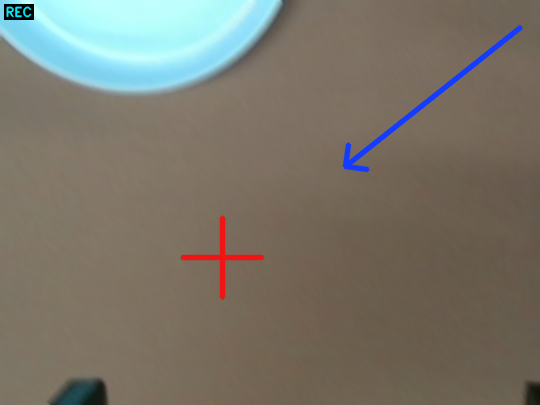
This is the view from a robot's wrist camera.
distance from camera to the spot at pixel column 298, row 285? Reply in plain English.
The depth is 18.0 in.
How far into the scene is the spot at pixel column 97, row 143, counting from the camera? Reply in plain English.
Close to 17.1 in.
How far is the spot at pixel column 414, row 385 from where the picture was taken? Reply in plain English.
It's 18.7 in away.
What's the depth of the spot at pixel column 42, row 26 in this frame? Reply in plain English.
It's about 15.9 in away.
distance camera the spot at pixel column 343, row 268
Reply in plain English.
Maybe 17.7 in.
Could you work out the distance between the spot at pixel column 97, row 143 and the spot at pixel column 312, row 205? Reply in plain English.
My estimate is 5.3 in.
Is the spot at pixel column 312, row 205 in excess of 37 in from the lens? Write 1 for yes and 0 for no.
0
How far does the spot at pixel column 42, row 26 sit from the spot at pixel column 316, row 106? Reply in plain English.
It's about 6.2 in.
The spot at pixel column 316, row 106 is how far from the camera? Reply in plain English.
16.2 in or so.
